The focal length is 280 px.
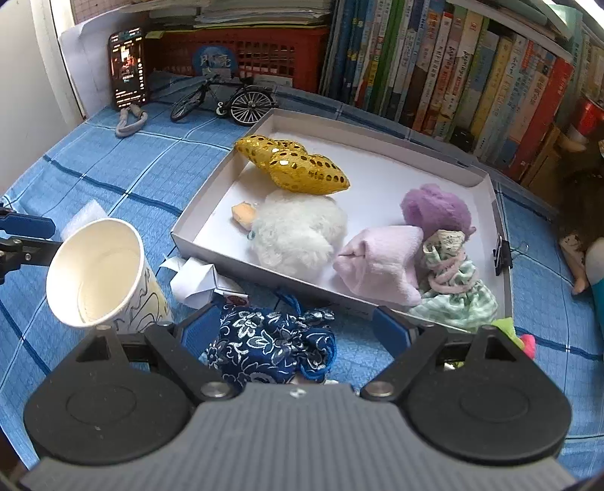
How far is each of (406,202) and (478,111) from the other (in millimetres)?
270

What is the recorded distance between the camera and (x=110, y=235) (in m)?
0.16

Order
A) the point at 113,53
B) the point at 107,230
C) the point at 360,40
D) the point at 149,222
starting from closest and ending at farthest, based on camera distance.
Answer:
the point at 107,230 → the point at 149,222 → the point at 360,40 → the point at 113,53

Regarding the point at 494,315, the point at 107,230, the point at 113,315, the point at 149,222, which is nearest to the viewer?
the point at 113,315

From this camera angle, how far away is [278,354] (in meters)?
0.17

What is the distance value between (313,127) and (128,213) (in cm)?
24.9

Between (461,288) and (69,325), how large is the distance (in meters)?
0.26

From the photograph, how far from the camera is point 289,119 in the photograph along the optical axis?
1.133 ft

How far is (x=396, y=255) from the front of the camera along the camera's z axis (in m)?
0.19

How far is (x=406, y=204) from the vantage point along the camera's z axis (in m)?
0.25

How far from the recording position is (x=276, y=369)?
0.534ft

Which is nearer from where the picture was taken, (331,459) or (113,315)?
(331,459)

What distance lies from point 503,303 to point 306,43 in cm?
39.6

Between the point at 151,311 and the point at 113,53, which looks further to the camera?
the point at 113,53

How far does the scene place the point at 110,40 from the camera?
0.34m

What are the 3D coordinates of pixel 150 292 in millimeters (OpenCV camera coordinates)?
(-91, 32, 154)

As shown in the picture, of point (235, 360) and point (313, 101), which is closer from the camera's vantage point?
point (235, 360)

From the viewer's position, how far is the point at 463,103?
34.7 cm

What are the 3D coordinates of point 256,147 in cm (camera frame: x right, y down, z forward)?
(-4.1, -9.2, 26.4)

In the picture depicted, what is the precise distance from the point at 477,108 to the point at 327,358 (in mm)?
424

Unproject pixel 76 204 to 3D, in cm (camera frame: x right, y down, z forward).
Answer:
(-28.1, -4.6, 27.4)

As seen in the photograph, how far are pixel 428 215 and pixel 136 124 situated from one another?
406mm

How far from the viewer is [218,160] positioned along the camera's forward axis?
0.31 metres
